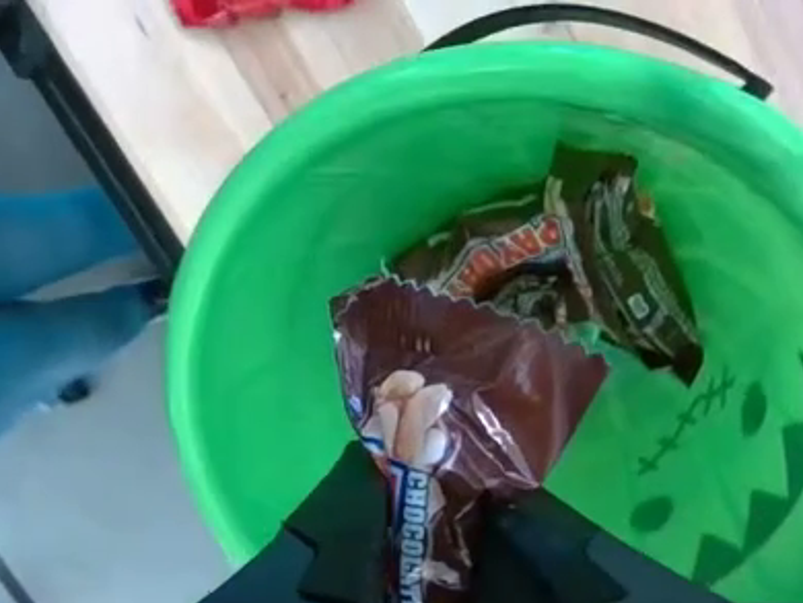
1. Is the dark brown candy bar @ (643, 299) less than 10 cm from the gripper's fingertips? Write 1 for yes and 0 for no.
0
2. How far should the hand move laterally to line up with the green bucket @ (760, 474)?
The lateral shift required before the jaws line up with the green bucket is 9.1 cm to the right.
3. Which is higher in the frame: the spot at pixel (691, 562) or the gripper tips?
The gripper tips are higher in the frame.
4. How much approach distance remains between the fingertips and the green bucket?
Looking down the gripper's axis, the fingertips are behind the green bucket by 5.8 cm.
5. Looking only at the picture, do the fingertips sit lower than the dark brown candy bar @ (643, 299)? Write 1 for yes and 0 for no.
1.
